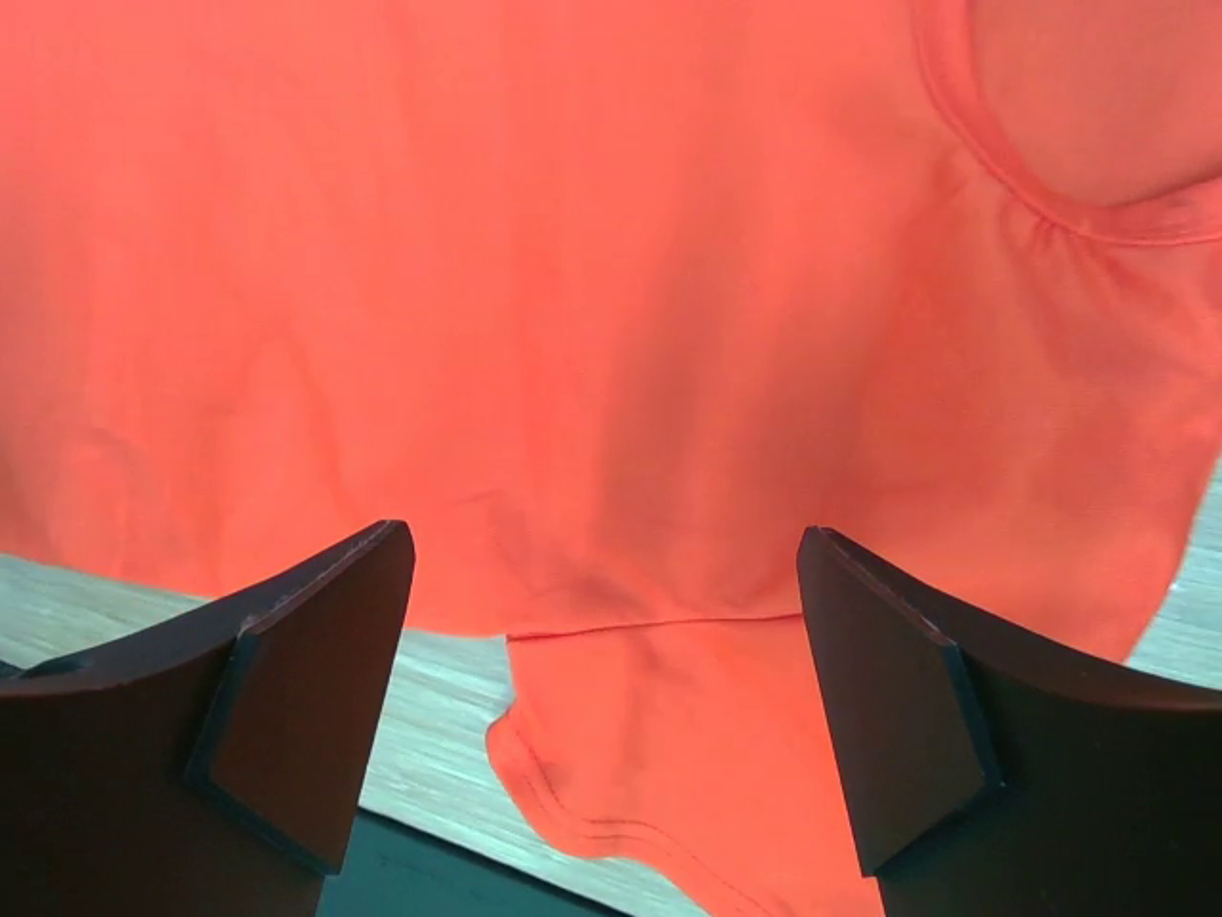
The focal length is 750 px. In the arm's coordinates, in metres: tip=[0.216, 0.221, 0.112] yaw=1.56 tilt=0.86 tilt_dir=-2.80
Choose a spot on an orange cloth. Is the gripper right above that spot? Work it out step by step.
Orange cloth: pixel (617, 295)
Where the gripper would land: (719, 491)
Gap right in the image ≈ -0.035 m
Gap up in the image ≈ 0.064 m
Image right, in the arm's axes = (cos(yaw), sin(yaw)) = (cos(1.56), sin(1.56)) = (0.011, 1.000)
Image up, in the arm's axes = (-sin(yaw), cos(yaw)) = (-1.000, 0.011)
Move = gap right * image right + gap up * image up = -0.035 * (0.011, 1.000) + 0.064 * (-1.000, 0.011) = (-0.064, -0.034) m
New position = tip + move = (0.216, 0.221) + (-0.064, -0.034) = (0.152, 0.187) m
Distance to move = sqrt((-0.064)^2 + (-0.034)^2) = 0.072 m
Lined up (within 0.02 m)? 0.072 >= 0.02, so no
